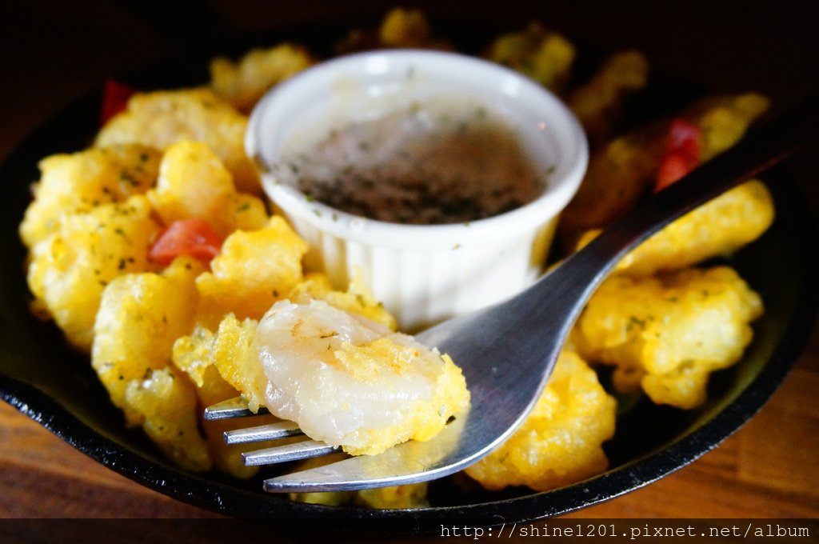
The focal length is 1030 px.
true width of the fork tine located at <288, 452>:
3 millimeters
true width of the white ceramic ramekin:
71 millimeters
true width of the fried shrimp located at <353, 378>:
21 millimeters
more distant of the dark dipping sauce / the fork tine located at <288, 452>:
The dark dipping sauce
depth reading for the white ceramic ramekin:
210 millimeters
